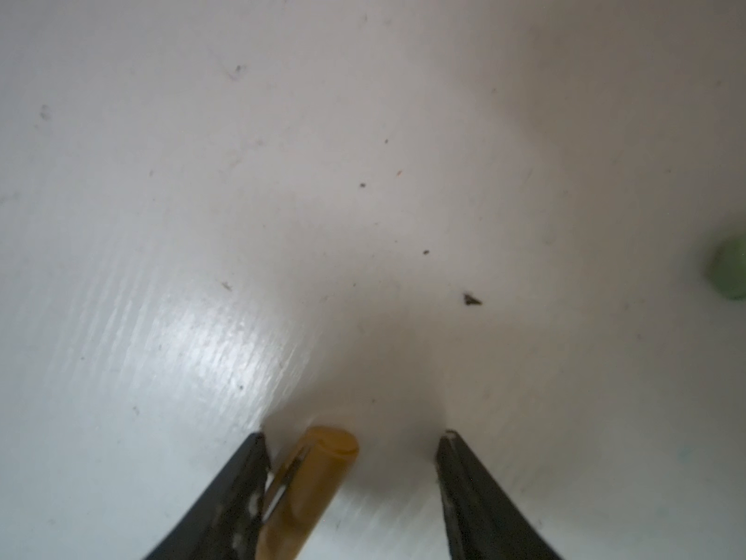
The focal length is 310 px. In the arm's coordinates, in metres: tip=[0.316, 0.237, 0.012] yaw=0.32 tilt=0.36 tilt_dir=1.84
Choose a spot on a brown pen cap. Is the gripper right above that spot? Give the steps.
Brown pen cap: at (309, 486)
Spot straight below the gripper: (350, 452)
Error right in the picture ≈ -0.012 m
Error up in the picture ≈ -0.004 m
Picture right, in the arm's axes = (cos(yaw), sin(yaw)) = (cos(0.32), sin(0.32)) = (0.949, 0.315)
Picture up, in the arm's axes = (-sin(yaw), cos(yaw)) = (-0.315, 0.949)
Move = error right × picture right + error up × picture up = -0.012 × (0.949, 0.315) + (-0.004) × (-0.315, 0.949) = (-0.010, -0.008) m
Target = tip + move = (0.316, 0.237) + (-0.010, -0.008) = (0.306, 0.229) m
Length of the move = √((-0.010)² + (-0.008)²) = 0.013 m
Lined up (within 0.02 m)? 0.013 < 0.02, so yes
